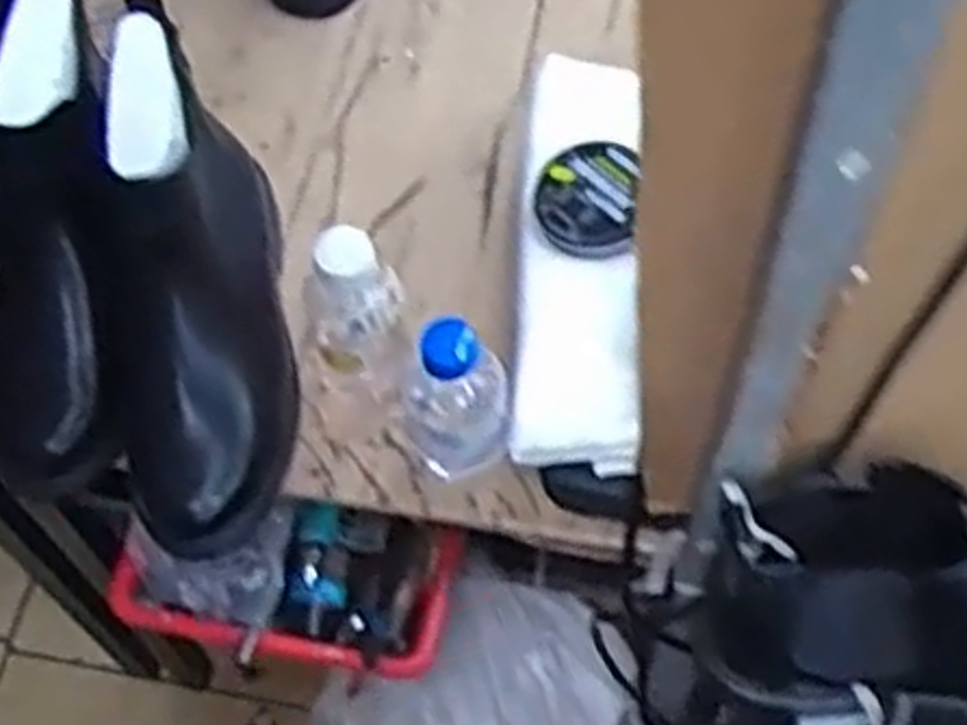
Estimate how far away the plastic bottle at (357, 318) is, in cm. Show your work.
Opposite edges: (348, 224), (358, 439)
Actual size ≈ 12.5 cm
Size in the image = √((358 − 348)² + (439 − 224)²) = 215 px
Focal length ≈ 1380 px
Distance = focal length × actual size / size in the image = 1380 × 12.5 / 215 = 80.2 cm
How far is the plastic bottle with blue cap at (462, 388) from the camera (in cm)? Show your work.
Opposite edges: (455, 315), (455, 480)
Actual size ≈ 9.3 cm
Size in the image = 480 − 315 = 165 px
Distance = focal length × actual size / size in the image = 1380 × 9.3 / 165 = 77.8 cm
